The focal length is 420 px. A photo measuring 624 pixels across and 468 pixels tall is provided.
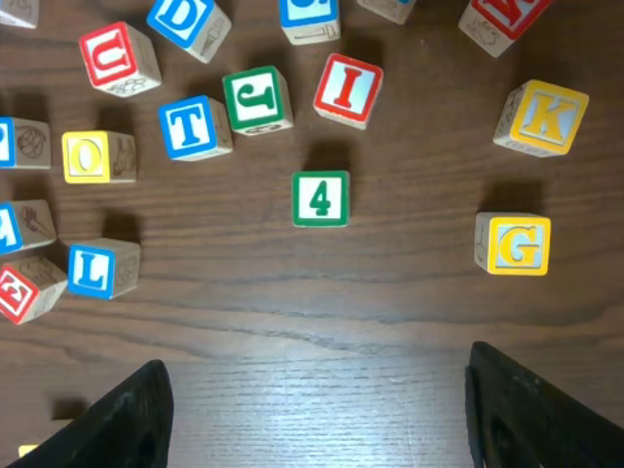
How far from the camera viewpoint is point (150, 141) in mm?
270

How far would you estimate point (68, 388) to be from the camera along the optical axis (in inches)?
11.86

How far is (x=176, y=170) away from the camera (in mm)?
270

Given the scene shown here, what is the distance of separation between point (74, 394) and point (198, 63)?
0.813ft

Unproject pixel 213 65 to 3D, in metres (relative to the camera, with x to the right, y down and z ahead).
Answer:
(-0.060, -0.104, 0.258)

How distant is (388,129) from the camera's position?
0.25m

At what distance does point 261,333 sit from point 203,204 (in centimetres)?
9.2

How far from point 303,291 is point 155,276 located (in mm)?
101

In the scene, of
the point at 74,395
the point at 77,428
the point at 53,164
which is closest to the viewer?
the point at 77,428

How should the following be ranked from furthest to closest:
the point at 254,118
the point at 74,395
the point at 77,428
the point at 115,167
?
the point at 74,395
the point at 115,167
the point at 254,118
the point at 77,428

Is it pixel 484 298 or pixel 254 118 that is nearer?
pixel 254 118

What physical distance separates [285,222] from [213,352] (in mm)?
101

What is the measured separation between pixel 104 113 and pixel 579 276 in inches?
12.17

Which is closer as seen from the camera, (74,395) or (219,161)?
(219,161)

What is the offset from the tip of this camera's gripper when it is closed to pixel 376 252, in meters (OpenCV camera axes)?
(0.041, -0.023, 0.164)

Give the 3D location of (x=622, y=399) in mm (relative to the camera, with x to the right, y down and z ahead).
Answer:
(184, 98, 251)

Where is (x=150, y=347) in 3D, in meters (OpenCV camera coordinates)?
(-0.111, 0.078, 0.288)

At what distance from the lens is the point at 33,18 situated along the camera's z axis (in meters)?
0.27

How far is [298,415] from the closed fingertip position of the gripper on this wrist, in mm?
204

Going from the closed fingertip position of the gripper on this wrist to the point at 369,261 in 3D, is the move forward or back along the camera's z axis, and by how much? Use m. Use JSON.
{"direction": "forward", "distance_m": 0.166}

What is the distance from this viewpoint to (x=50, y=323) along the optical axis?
296 millimetres

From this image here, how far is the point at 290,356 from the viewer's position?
0.28 metres

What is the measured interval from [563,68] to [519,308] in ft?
0.46

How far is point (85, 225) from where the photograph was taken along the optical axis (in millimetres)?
283

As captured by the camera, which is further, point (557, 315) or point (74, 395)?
point (74, 395)

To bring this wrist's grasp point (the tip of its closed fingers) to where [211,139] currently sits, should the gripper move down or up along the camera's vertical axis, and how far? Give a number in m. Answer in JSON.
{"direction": "up", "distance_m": 0.087}

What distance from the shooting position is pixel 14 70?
0.28 meters
